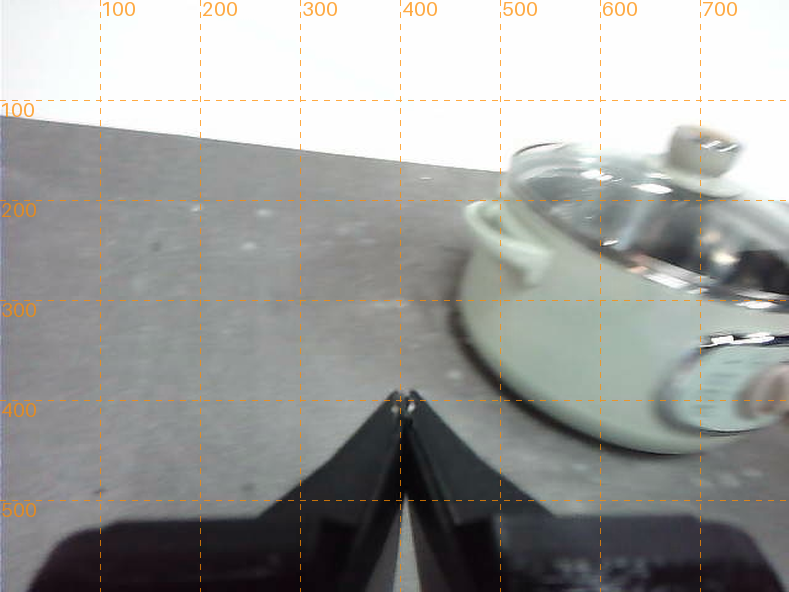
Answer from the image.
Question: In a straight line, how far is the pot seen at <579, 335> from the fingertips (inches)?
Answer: ~9.3 inches

